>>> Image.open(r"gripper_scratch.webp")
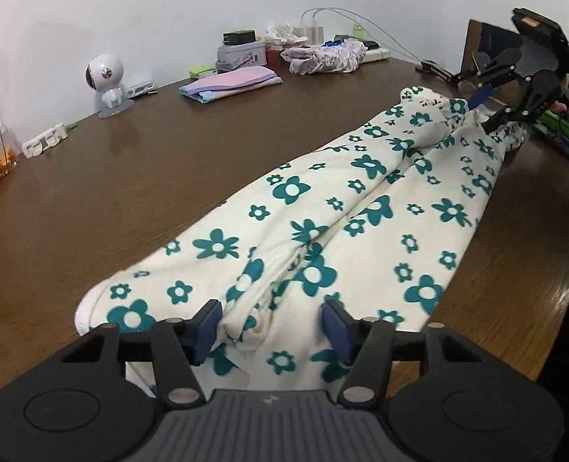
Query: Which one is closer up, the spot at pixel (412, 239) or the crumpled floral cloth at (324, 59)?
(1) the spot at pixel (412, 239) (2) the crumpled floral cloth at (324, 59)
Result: (1) the spot at pixel (412, 239)
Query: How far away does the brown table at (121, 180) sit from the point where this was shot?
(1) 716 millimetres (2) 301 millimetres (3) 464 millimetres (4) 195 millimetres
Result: (2) 301 millimetres
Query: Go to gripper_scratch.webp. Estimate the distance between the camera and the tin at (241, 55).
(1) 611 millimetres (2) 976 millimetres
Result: (1) 611 millimetres
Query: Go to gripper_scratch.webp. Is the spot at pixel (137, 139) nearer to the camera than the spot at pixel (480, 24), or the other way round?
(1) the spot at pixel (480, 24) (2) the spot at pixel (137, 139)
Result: (2) the spot at pixel (137, 139)
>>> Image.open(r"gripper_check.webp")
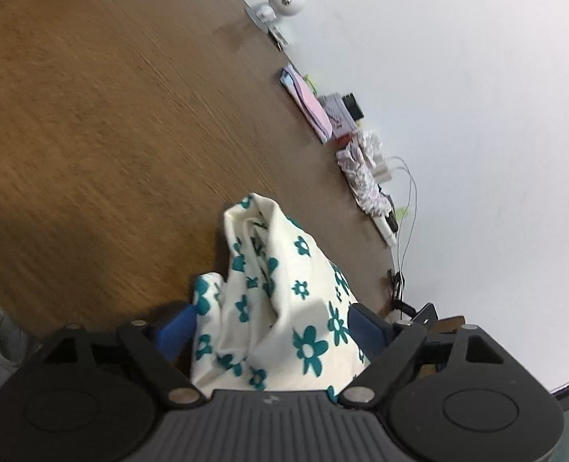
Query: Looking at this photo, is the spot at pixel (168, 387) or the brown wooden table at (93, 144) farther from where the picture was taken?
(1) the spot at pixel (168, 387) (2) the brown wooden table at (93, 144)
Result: (2) the brown wooden table at (93, 144)
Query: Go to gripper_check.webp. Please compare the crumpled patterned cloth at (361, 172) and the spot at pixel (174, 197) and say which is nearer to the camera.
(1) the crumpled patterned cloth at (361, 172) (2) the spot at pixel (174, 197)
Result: (2) the spot at pixel (174, 197)
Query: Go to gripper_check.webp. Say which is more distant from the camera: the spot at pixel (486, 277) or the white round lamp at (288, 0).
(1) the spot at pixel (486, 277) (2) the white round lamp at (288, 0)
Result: (1) the spot at pixel (486, 277)
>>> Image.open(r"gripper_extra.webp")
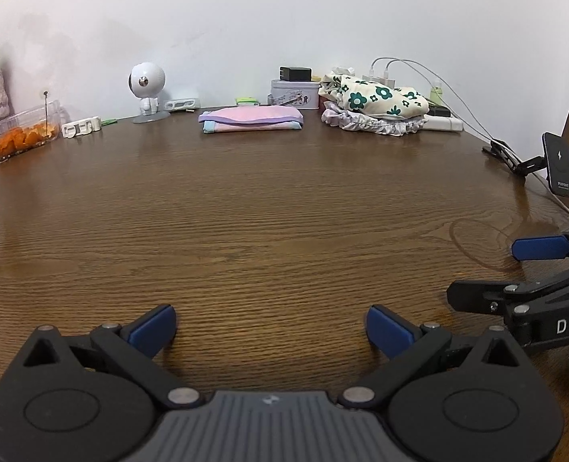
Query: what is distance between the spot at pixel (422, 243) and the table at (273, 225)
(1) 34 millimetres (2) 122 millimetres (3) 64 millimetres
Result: (2) 122 millimetres
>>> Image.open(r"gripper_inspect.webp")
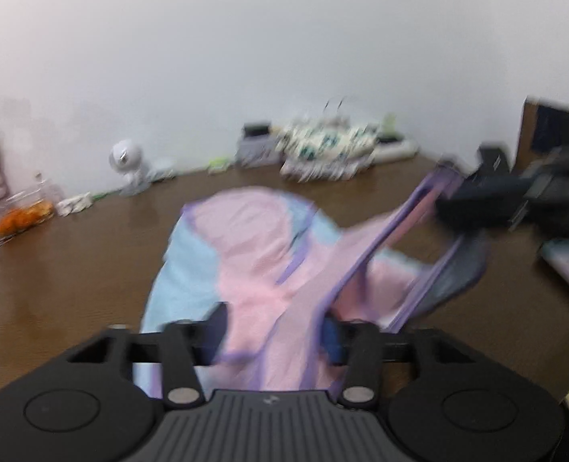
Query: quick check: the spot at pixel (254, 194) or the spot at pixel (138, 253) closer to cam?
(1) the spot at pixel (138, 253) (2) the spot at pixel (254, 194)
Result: (1) the spot at pixel (138, 253)
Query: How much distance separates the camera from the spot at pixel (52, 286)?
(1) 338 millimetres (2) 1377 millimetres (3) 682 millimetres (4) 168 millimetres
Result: (1) 338 millimetres
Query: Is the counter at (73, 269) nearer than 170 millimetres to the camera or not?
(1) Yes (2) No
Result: (2) No
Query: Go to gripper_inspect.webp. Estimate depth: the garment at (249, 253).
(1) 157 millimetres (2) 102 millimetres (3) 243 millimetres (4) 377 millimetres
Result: (4) 377 millimetres
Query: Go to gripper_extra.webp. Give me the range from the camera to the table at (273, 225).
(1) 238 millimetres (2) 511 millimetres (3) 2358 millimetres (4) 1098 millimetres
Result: (1) 238 millimetres
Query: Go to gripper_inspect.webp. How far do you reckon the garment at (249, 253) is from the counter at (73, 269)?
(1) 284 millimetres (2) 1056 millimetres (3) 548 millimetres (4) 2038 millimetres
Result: (1) 284 millimetres
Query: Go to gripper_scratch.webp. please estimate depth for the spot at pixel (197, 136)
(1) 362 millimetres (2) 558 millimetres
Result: (1) 362 millimetres
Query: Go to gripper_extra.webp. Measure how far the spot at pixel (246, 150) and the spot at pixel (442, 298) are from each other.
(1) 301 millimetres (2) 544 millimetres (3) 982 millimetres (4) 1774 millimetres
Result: (1) 301 millimetres
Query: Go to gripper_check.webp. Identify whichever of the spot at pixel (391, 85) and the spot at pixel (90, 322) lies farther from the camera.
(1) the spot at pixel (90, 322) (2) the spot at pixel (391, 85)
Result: (2) the spot at pixel (391, 85)
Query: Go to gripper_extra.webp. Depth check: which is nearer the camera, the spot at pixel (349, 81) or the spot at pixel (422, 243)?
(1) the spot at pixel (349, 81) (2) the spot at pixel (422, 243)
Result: (2) the spot at pixel (422, 243)
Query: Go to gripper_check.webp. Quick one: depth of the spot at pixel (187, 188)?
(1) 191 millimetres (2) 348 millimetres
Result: (1) 191 millimetres
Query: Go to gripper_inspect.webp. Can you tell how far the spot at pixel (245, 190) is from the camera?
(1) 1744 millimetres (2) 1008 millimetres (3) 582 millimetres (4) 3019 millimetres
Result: (3) 582 millimetres
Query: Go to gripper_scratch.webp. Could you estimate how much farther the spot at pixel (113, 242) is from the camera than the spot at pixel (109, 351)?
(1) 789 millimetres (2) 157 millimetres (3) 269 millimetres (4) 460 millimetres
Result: (2) 157 millimetres
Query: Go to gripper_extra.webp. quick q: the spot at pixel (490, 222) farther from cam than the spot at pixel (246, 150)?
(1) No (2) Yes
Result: (1) No
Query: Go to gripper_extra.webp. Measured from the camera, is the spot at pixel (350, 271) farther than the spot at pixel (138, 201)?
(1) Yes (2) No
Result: (2) No
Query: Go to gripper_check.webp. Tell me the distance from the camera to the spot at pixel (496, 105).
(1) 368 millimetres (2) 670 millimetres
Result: (2) 670 millimetres
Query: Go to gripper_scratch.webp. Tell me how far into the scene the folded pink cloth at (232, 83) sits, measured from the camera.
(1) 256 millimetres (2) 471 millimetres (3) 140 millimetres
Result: (2) 471 millimetres
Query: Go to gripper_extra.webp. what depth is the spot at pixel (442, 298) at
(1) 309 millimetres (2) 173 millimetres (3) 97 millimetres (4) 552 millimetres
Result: (2) 173 millimetres
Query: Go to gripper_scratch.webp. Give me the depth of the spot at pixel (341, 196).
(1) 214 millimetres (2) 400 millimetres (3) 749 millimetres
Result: (1) 214 millimetres
